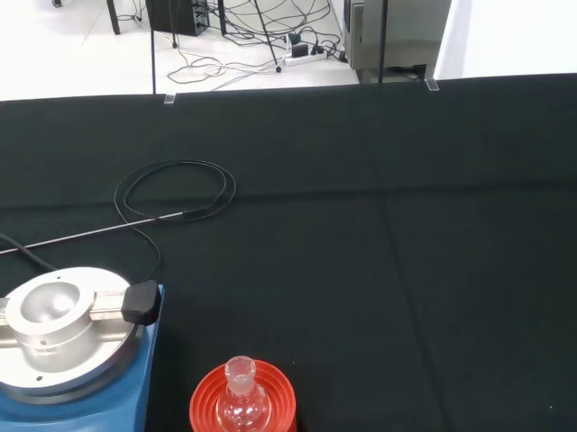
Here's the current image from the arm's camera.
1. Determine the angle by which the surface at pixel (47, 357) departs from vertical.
24 deg.
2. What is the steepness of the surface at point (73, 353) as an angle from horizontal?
63 deg.
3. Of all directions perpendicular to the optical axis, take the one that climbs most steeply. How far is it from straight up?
41 deg.
